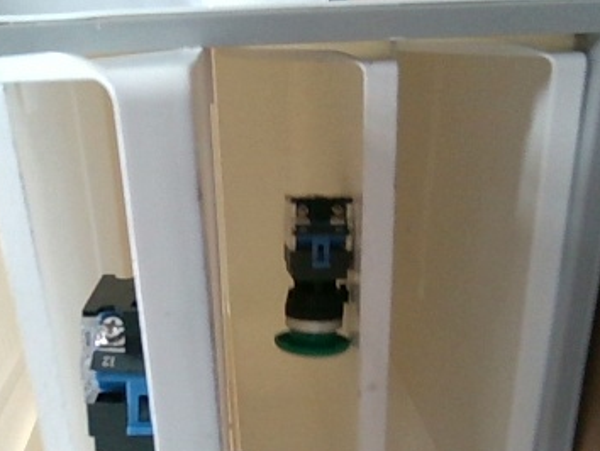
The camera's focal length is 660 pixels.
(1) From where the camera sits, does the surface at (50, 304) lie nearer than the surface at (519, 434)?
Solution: Yep
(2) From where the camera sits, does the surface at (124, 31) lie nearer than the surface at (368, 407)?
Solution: Yep
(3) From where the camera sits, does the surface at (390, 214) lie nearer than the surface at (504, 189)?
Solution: Yep
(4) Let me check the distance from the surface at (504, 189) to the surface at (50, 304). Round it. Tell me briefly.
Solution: 20 centimeters
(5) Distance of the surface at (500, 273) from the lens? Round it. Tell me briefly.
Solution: 30 centimeters or so.
